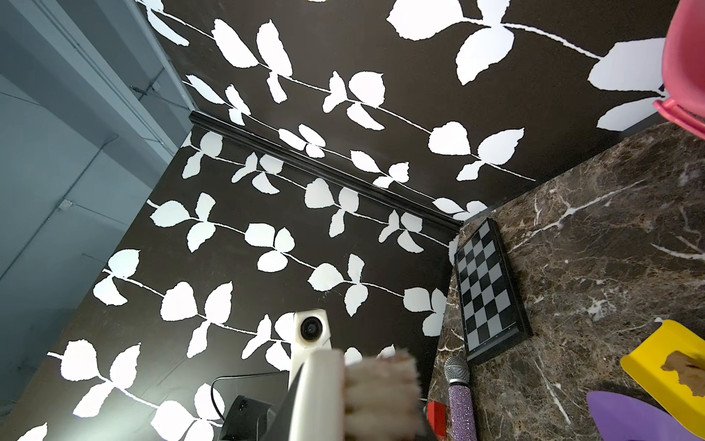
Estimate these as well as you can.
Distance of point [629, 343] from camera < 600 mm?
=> Yes.
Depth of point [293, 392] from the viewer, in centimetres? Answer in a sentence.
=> Relative to the camera, point [293, 392] sits at a depth of 8.1 cm.
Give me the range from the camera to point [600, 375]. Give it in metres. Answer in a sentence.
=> The distance from the camera to point [600, 375] is 0.301 m.
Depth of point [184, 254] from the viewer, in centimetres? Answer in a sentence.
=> The distance between the lens and point [184, 254] is 71.5 cm.
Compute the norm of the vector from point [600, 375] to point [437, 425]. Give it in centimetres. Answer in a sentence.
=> distance from point [600, 375] to point [437, 425] is roughly 37.2 cm
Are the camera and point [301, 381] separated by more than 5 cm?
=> Yes.
